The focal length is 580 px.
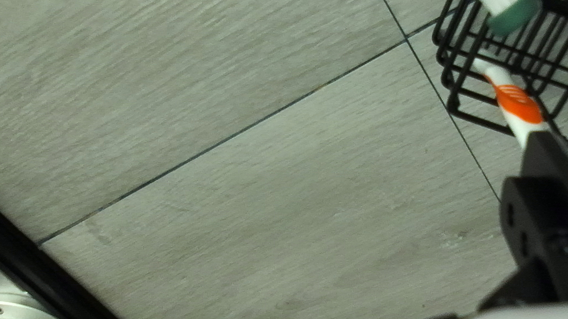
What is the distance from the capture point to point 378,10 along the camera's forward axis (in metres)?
0.323

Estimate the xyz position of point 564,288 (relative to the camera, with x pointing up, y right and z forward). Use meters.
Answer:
(-0.023, 0.050, 0.099)

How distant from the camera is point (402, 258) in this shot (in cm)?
41.1

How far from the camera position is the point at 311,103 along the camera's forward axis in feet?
1.174

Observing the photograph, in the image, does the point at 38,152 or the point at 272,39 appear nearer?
the point at 272,39

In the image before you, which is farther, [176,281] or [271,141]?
[176,281]

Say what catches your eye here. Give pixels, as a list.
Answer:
- held toothbrush (519,105)

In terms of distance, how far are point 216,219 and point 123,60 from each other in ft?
0.404

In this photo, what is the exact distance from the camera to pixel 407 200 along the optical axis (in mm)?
385

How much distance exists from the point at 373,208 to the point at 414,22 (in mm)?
131

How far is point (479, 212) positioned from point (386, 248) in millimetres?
70

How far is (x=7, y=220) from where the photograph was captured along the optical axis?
439 mm

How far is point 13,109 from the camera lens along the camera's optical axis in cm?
39.1

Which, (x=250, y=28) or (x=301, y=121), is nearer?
(x=250, y=28)

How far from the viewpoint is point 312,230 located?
16.06 inches

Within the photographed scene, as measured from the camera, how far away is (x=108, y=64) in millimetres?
364

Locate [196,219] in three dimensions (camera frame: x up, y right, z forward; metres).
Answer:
(-0.042, -0.059, 0.416)

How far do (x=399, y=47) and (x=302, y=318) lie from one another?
0.230 meters
